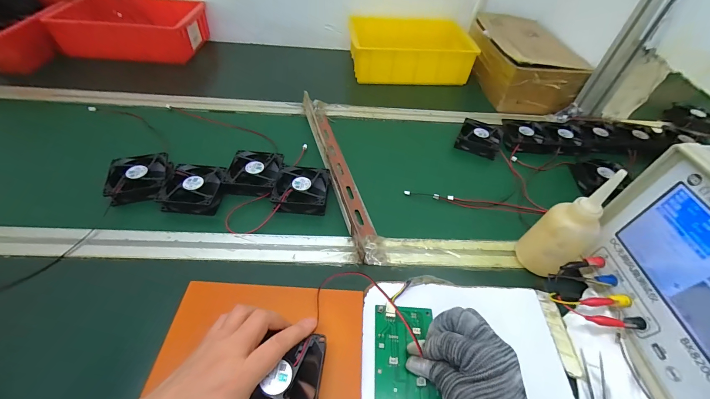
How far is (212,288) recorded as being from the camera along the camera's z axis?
1.143 feet

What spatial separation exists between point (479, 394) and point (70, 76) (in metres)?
1.00

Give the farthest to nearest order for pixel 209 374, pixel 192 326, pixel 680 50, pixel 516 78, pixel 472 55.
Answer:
pixel 472 55 → pixel 516 78 → pixel 680 50 → pixel 192 326 → pixel 209 374

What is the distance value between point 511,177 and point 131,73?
87.7 centimetres

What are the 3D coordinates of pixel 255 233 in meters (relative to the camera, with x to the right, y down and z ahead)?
(-0.142, 0.048, 0.427)

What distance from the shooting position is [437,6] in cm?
108.8

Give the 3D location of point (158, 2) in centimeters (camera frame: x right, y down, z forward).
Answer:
(-53.2, -53.5, 81.7)

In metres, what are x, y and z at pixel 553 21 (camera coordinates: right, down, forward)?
(0.511, -0.458, 0.777)

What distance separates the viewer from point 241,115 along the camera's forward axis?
61.9 centimetres

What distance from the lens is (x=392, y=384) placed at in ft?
0.98

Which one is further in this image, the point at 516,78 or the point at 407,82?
the point at 407,82

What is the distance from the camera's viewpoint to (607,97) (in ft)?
2.00

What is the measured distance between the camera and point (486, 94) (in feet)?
2.36

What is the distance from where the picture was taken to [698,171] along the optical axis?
278mm

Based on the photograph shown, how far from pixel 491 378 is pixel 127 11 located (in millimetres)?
1063

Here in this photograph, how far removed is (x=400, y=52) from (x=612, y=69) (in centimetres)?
41.3

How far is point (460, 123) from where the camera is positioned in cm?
62.0

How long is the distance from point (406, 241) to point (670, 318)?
278mm

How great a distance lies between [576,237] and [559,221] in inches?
0.96

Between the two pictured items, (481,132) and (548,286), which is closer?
(548,286)

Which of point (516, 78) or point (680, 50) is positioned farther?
point (516, 78)

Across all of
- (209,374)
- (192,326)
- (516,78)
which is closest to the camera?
(209,374)

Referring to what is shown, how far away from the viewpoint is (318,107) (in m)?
0.63
